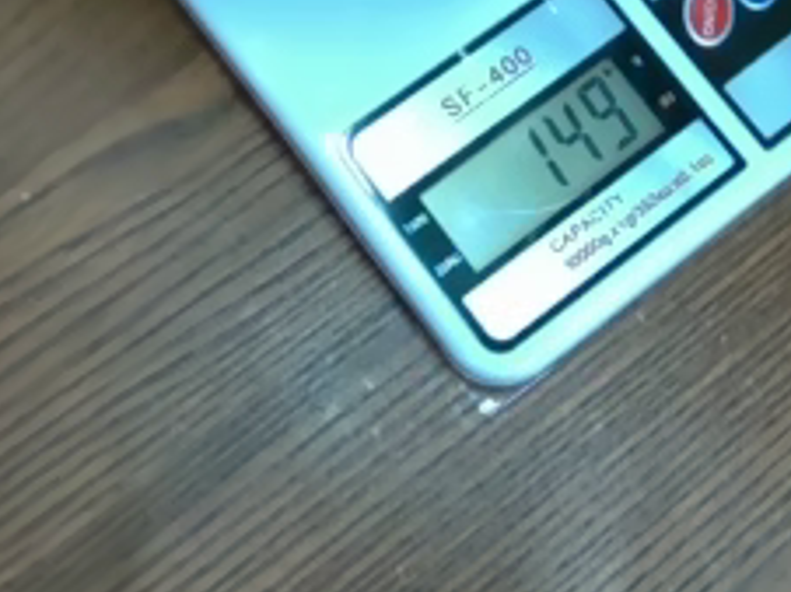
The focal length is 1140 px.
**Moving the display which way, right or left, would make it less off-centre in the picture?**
left

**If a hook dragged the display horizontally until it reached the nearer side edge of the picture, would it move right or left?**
right

